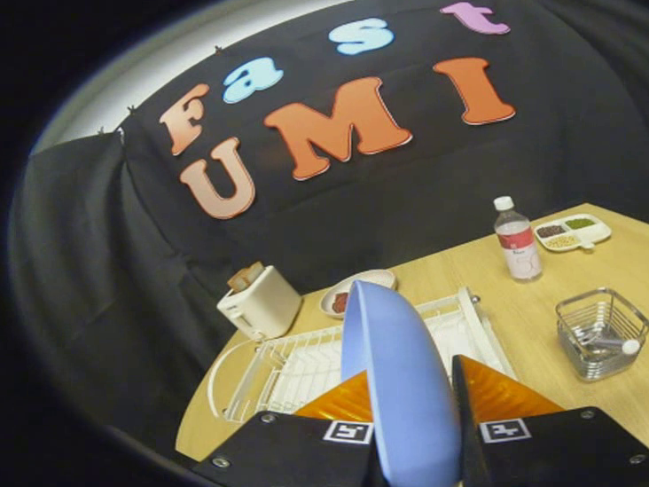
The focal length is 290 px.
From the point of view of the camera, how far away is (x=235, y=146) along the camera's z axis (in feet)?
2.689

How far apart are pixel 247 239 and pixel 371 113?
1.877 feet

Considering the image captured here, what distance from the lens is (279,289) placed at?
75.7cm

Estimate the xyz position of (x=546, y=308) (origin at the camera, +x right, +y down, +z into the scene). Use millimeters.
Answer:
(319, 110, 324)

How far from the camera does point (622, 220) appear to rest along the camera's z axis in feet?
1.190

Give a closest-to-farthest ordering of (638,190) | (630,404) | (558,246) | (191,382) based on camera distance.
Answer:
(630,404) < (558,246) < (638,190) < (191,382)

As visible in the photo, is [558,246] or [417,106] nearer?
[558,246]

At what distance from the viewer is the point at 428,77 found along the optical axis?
604 mm

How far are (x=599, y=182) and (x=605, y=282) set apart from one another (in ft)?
1.755

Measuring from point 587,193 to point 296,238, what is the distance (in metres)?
0.899

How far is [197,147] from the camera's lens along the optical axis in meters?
0.859

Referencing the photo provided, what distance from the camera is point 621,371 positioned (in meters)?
0.161

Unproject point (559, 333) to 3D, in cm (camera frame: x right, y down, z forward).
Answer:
(27.8, 12.8, 25.2)

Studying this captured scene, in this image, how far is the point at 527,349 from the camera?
285 millimetres

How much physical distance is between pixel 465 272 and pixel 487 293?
0.334 feet

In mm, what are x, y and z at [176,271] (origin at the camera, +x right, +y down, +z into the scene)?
(-581, 108, 1010)

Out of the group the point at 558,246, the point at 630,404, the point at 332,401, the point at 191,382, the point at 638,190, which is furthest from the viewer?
the point at 191,382

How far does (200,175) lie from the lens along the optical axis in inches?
35.10

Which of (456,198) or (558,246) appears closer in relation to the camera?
(558,246)

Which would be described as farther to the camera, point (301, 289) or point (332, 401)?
point (301, 289)

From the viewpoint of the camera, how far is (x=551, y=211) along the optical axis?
2.080 ft

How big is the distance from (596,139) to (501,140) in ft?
1.039

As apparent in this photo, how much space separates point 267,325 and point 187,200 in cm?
59.7
